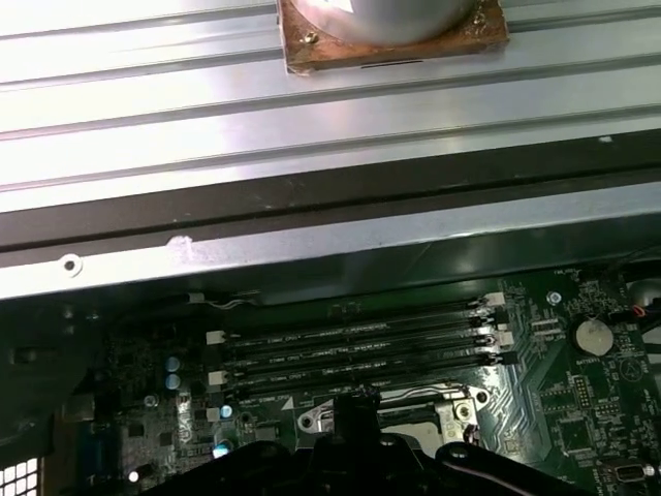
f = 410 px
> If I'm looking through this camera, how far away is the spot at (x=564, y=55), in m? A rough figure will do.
0.29m
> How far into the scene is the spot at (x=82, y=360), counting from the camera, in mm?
176mm
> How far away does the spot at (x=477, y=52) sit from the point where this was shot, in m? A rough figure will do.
0.29m
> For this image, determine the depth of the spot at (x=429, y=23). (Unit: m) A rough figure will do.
0.28m
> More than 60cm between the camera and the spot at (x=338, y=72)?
no
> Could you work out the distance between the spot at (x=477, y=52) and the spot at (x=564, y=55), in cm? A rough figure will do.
6cm
